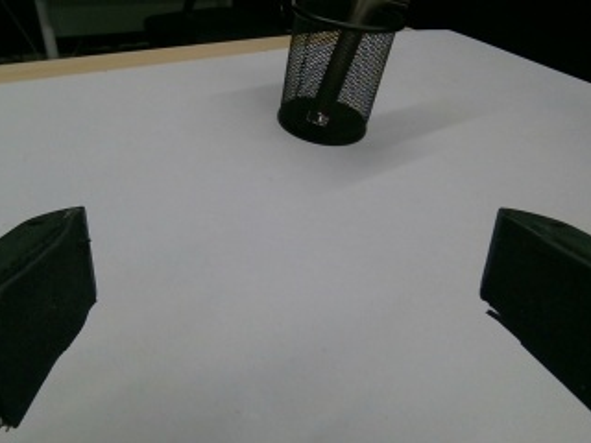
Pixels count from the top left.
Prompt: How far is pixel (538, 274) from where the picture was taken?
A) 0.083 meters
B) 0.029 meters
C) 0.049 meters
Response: A) 0.083 meters

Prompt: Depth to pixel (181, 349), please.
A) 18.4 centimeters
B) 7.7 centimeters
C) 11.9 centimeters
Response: A) 18.4 centimeters

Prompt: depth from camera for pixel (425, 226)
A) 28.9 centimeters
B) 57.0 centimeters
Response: A) 28.9 centimeters

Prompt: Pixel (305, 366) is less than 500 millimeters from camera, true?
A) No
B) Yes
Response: B) Yes

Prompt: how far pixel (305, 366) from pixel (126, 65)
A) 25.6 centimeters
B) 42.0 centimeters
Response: B) 42.0 centimeters

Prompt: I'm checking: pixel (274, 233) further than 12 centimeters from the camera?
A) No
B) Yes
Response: B) Yes

